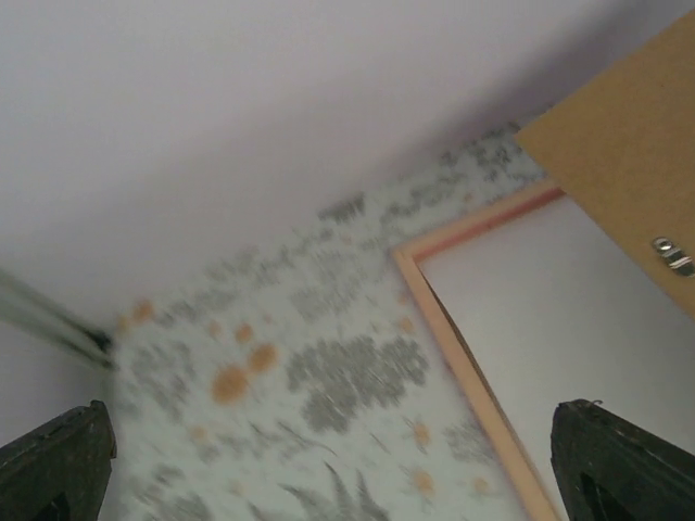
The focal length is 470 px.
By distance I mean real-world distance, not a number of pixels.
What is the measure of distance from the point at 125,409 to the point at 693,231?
1.594ft

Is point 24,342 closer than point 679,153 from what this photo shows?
No

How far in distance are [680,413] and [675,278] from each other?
0.170 metres

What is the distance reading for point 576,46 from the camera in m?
0.484

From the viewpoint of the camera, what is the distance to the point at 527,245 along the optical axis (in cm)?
44.1

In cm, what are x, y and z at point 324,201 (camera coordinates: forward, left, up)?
(52.7, 2.7, 6.6)

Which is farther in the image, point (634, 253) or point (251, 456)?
point (251, 456)

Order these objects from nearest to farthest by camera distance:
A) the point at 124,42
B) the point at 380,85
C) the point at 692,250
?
the point at 692,250
the point at 124,42
the point at 380,85

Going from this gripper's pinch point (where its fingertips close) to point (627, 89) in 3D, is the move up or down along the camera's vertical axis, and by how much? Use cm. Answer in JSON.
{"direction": "up", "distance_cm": 13.1}

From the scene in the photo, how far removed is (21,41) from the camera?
30.7 cm

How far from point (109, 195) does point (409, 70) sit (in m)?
0.302

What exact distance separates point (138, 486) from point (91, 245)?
0.772 ft

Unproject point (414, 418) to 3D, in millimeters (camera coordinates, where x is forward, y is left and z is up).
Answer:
(386, -54, -128)

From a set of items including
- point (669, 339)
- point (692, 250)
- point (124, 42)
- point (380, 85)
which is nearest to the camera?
point (692, 250)

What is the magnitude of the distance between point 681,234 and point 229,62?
32.4cm

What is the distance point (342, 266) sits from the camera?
0.487 m

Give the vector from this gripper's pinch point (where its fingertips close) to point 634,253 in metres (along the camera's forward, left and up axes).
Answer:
(0.141, -0.144, 0.038)

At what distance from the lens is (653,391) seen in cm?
35.0

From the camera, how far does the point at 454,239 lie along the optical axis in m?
0.459

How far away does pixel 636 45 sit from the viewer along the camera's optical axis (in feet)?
1.676

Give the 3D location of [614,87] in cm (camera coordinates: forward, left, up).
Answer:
(27.8, -15.4, 10.0)

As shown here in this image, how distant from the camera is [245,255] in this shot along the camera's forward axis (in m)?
0.534

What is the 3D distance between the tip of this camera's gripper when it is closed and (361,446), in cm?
31.3

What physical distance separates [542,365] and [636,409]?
0.067 m

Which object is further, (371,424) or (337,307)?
(337,307)

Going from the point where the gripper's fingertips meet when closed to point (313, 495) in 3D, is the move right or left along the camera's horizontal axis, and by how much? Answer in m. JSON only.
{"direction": "left", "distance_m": 0.024}

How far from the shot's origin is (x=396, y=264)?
471 millimetres
